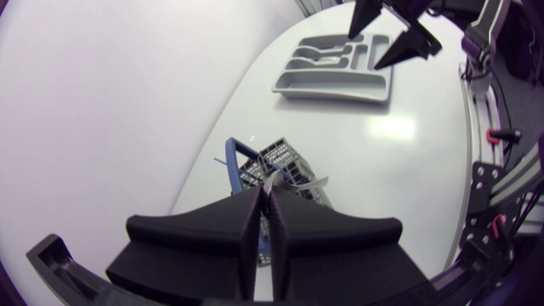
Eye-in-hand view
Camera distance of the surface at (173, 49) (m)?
The depth is 0.653 m.
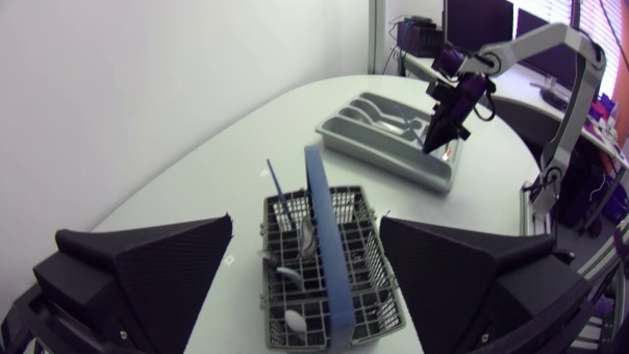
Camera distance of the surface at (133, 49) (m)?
The depth is 0.382 m.
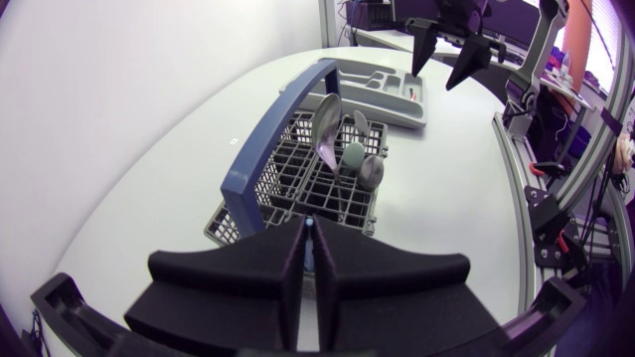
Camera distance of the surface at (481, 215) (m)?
The depth is 0.307 m.
